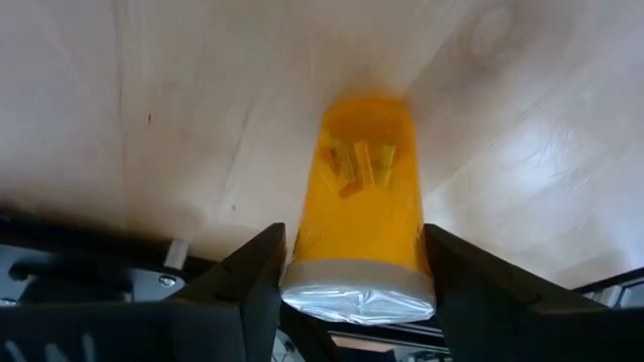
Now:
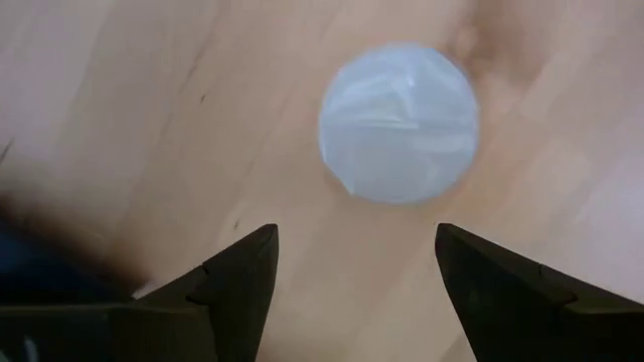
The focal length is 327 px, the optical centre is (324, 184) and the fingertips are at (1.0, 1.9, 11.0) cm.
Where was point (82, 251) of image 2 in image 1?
[106, 230]
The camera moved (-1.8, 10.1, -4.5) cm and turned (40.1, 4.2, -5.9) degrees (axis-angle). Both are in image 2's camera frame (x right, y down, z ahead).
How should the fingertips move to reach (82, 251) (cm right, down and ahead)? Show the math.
Match in image 1: (106, 230)
Lens distortion: small
Without the rotation = (106, 230) rotated by (-40.1, -4.2, 5.9) degrees = (-65, 519)
Parallax in y = 519 - 251 = 268 px
Pixels from centre = 519 - 184 = 335 px
Depth = (focal length × move down - pixels from centre × move ahead) / parallax = (327 × 10.1 - 335 × (-4.5)) / 268 = (3302.7 - (-1507.5)) / 268 = 4810.2 / 268 = 17.9 cm
Right of the camera ≈ -13.5 cm
Down from the camera ≈ 3.8 cm
From the fingertips = (right, down, depth) - fingertips = (-13.5, 3.8, 17.9) - (1.0, 1.9, 11.0) = (-14.5, 1.9, 6.9) cm
Is that point where the fingertips would close? no
